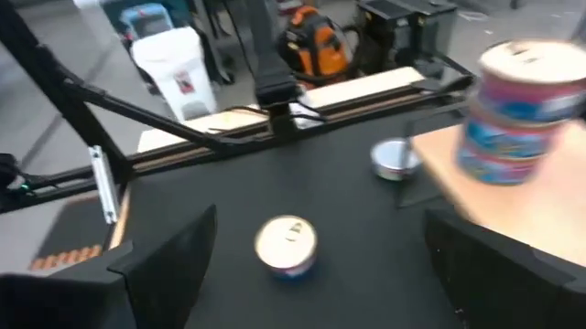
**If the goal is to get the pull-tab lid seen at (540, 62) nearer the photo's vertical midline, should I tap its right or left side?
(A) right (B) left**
A

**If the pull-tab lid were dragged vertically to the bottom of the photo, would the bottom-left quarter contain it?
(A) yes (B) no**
B

